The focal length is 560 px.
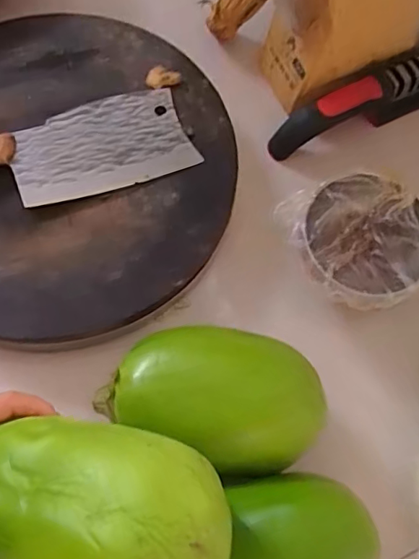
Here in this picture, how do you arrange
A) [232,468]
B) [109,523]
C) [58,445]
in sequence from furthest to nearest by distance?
[232,468] > [58,445] > [109,523]

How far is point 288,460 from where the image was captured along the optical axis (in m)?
0.421

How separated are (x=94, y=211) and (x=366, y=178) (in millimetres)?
246

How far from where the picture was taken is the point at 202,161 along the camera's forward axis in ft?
1.732

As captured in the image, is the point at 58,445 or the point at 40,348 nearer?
the point at 58,445

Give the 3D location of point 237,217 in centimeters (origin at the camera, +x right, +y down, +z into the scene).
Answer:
(2.9, -6.5, 58.8)

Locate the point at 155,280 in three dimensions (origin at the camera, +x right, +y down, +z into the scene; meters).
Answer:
(-0.047, 0.001, 0.486)

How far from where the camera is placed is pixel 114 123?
52.7cm

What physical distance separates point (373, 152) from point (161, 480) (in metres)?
0.428

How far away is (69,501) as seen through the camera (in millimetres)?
316

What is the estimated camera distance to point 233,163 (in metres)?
0.527

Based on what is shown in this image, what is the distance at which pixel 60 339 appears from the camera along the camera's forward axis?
18.67 inches

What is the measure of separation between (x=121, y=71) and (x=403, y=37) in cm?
27.4

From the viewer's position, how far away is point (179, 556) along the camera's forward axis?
297 millimetres

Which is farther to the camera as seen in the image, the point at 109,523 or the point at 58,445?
the point at 58,445

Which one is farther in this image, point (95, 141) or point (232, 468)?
point (95, 141)

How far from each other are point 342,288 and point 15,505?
0.980 ft

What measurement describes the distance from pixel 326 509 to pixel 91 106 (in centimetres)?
40.2

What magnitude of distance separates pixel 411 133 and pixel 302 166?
0.411 ft

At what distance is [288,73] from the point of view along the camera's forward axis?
563 millimetres

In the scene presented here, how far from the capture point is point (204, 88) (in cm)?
55.4

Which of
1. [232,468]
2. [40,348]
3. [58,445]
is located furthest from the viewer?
[40,348]

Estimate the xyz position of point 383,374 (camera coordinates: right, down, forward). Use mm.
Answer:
(164, 89, 530)
